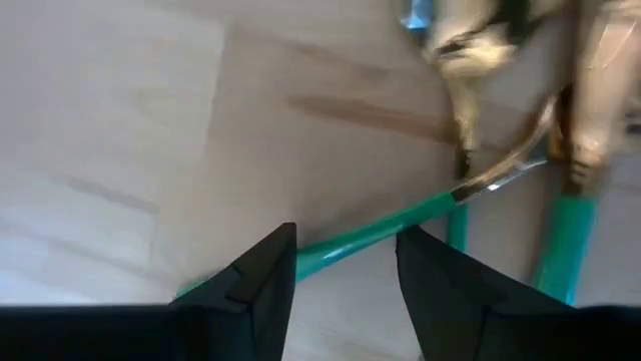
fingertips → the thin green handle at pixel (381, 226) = 1.4 centimeters
